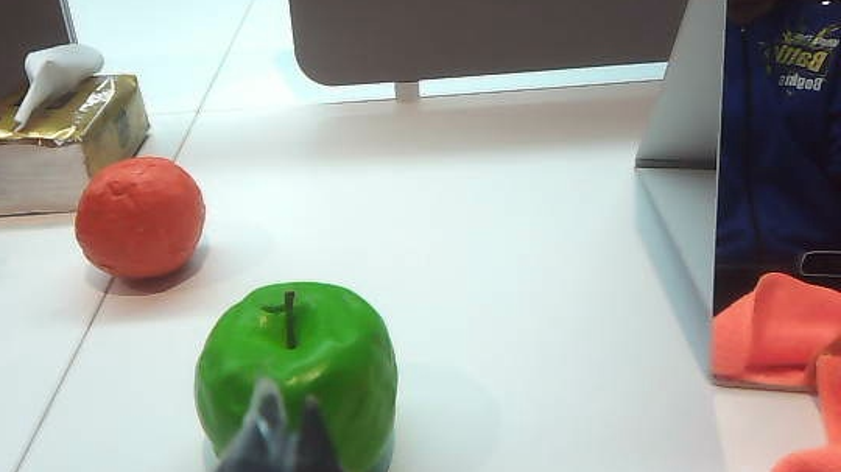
> If someone wrongly assumed the orange ball at column 140, row 212 and the green apple at column 313, row 337 were equally far from the camera, would they underestimate or overestimate how big the orange ball at column 140, row 212 is compared with the green apple at column 313, row 337? Return JSON.
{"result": "underestimate"}
> If the camera may only move in a straight line, which of the orange ball at column 140, row 212 or the green apple at column 313, row 337 is the shorter trip to bump? Return JSON.
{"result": "the green apple"}
> If columns are counted from the image's right edge, is the orange ball at column 140, row 212's column number minus the green apple at column 313, row 337's positive or negative? Return JSON.
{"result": "positive"}
> If crop_x is updated from the green apple at column 313, row 337's center x to the orange ball at column 140, row 212's center x, does the crop move toward the right or left? Return JSON.
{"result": "left"}
